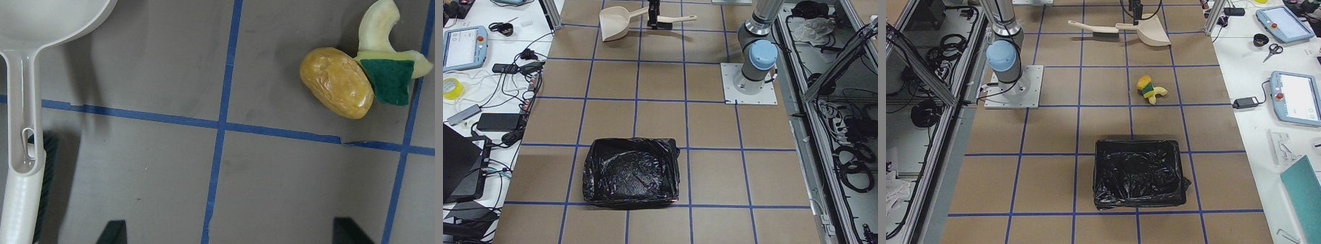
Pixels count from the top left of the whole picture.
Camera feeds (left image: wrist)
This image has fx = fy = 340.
Question: Along the gripper frame's vertical axis, how far is the sponge seen at 390,77 from where the gripper points? I need it in centimeters.
Answer: up 6.7

Question: The gripper needs to line up with the crescent seen at 376,21; what side-to-side move does that take? I need it in centimeters.
Answer: right 18.2

Question: Looking at the image, how far left or right of the fingertips is the sponge seen at 390,77? I need it in centimeters.
Answer: right 18.8

Question: How far must you still advance to be level with the sponge seen at 390,77? I need it in centimeters.
Answer: 21.4

Question: How far must I push the gripper forward so the fingertips line up with the crescent seen at 376,21? I need it in centimeters.
Answer: 23.8

Question: up/down in my cam frame to face the crescent seen at 376,21
Answer: up

